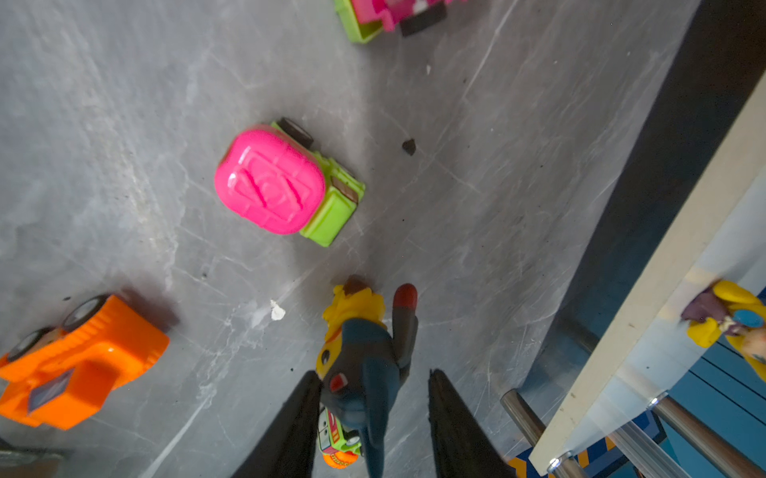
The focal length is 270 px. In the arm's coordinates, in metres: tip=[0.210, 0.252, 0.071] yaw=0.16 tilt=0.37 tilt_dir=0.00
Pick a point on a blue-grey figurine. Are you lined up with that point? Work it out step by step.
Blue-grey figurine: at (360, 343)
Going straight down, the gripper lands at: (359, 354)
Error right in the image ≈ 0.003 m
Error up in the image ≈ -0.002 m
Image right, in the arm's axes = (cos(yaw), sin(yaw)) = (cos(0.16), sin(0.16)) = (0.987, 0.159)
Image up, in the arm's axes = (-sin(yaw), cos(yaw)) = (-0.159, 0.987)
Move = error right × image right + error up × image up = 0.003 × (0.987, 0.159) + (-0.002) × (-0.159, 0.987) = (0.003, -0.001) m
Goal = tip + move = (0.210, 0.252) + (0.003, -0.001) = (0.213, 0.251) m
Length of the move = √(0.003² + (-0.001)²) = 0.003 m
Lined up (within 0.02 m)? 0.003 < 0.02, so yes
